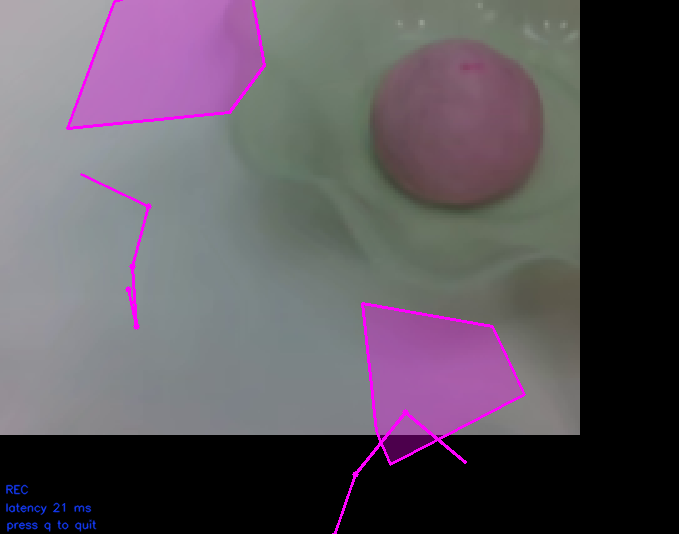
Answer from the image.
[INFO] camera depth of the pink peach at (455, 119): 26.6 cm
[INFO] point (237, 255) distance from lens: 29.0 cm
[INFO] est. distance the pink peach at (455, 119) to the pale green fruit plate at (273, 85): 7.3 cm
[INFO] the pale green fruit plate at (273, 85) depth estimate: 29.1 cm
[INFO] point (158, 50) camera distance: 35.9 cm
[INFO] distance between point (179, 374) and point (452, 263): 10.9 cm
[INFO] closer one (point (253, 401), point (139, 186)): Point (253, 401)
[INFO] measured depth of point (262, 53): 29.2 cm
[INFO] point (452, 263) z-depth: 27.9 cm
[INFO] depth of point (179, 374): 26.3 cm
